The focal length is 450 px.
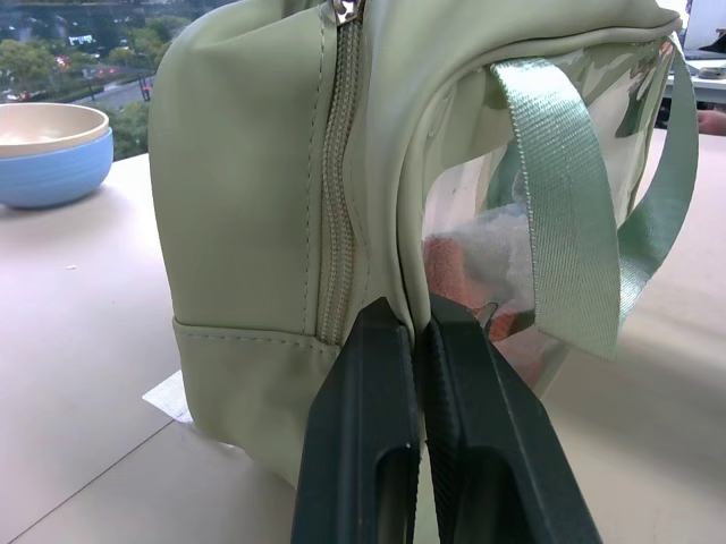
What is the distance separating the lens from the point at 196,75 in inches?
4.31

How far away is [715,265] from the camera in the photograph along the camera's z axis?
320 mm

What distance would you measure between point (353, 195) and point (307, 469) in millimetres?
63

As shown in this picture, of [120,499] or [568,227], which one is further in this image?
[120,499]

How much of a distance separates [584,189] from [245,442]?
0.134 meters

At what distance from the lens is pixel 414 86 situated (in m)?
0.082

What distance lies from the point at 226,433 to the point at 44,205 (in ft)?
1.337

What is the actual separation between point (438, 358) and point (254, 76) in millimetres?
80

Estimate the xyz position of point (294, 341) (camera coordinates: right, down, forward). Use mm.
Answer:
(-20, 20, 130)

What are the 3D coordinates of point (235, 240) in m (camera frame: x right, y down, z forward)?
(-0.035, -0.009, 0.123)

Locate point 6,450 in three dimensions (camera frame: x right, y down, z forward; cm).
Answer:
(-16.7, 8.3, 20.5)

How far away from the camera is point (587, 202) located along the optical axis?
0.316ft

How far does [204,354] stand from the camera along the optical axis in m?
0.144

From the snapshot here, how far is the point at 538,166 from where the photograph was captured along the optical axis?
0.093 metres

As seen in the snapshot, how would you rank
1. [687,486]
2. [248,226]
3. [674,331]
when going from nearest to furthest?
[248,226], [687,486], [674,331]

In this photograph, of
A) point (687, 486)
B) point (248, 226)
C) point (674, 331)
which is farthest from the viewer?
point (674, 331)

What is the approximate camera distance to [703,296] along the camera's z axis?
0.950 feet

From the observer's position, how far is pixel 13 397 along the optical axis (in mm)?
232

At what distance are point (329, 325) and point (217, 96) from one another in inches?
2.58

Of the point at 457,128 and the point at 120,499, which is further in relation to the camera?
the point at 120,499

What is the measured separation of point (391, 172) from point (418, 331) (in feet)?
0.096

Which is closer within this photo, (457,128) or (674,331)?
(457,128)

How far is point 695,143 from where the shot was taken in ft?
0.566
